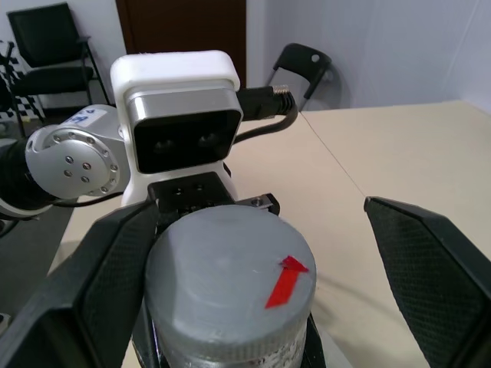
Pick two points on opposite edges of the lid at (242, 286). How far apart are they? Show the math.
True size: about 4.4 cm
Edge pixels: (145, 286), (315, 286)
Size in pixels = 315 - 145 = 170 px
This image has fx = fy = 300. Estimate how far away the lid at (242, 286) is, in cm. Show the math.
Distance = focal length * true size / size in pixels = 300 * 4.4 / 170 = 7.8 cm
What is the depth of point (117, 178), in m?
0.215
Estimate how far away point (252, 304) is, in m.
0.069
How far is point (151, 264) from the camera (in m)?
0.083
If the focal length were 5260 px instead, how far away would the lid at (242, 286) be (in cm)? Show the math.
Distance = focal length * true size / size in pixels = 5260 * 4.4 / 170 = 136.1 cm
